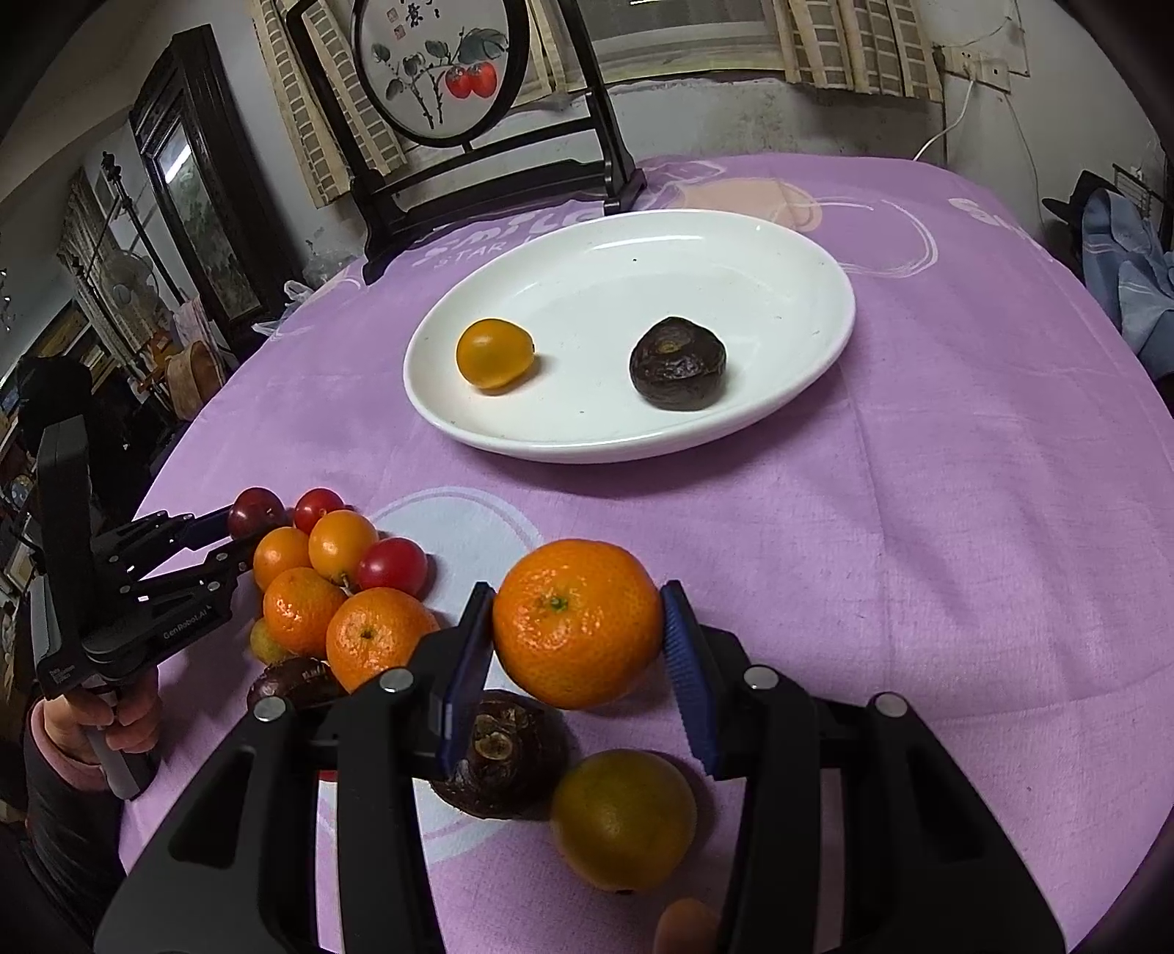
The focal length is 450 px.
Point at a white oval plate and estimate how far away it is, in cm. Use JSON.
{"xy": [734, 250], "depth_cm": 27.1}
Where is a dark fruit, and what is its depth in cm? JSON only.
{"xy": [676, 362], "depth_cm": 18.6}
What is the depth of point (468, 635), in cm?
9.1
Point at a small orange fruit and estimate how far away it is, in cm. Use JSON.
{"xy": [494, 353], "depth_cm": 22.4}
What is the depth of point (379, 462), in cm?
24.5
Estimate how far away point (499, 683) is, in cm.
14.6
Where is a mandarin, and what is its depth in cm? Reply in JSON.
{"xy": [577, 624], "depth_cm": 9.7}
